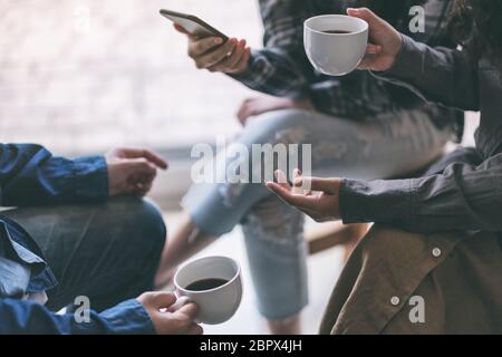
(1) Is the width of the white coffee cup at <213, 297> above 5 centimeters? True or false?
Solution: true
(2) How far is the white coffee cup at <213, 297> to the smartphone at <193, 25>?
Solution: A string stretched from the white coffee cup at <213, 297> to the smartphone at <193, 25> would measure 42.3 centimeters.
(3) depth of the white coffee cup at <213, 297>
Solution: The camera sees the white coffee cup at <213, 297> at a depth of 132.4 centimeters.
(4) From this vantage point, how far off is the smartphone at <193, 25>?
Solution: The z-distance from the camera to the smartphone at <193, 25> is 145.1 centimeters.
